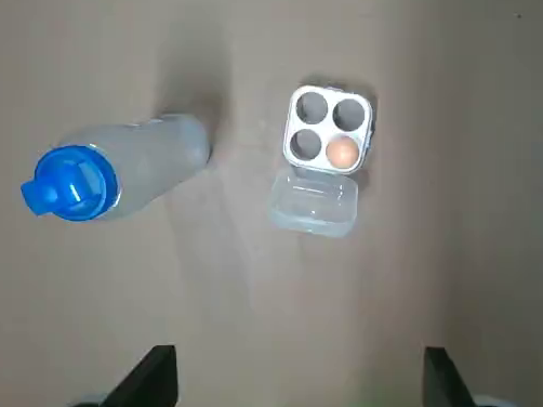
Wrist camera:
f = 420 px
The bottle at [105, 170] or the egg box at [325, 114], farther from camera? the egg box
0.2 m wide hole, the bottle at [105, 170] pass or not yes
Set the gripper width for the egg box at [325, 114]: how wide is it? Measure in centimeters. roughly 11.0 cm
